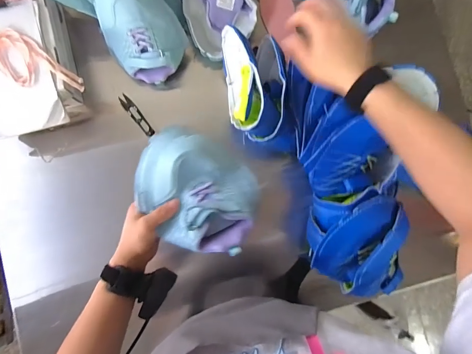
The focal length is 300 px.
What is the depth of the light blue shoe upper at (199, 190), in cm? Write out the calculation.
Opposite edges: (135, 170), (253, 214)
True span: about 18.7 cm
Span in the image = sqrt((253 - 135)^2 + (214 - 170)^2) = 126 px
Depth = focal length * true span / span in the image = 300 * 18.7 / 126 = 44.5 cm
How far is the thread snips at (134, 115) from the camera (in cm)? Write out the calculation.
Opposite edges: (118, 96), (151, 136)
True span: about 10.5 cm
Span in the image = sqrt((151 - 118)^2 + (136 - 96)^2) = 52 px
Depth = focal length * true span / span in the image = 300 * 10.5 / 52 = 60.6 cm
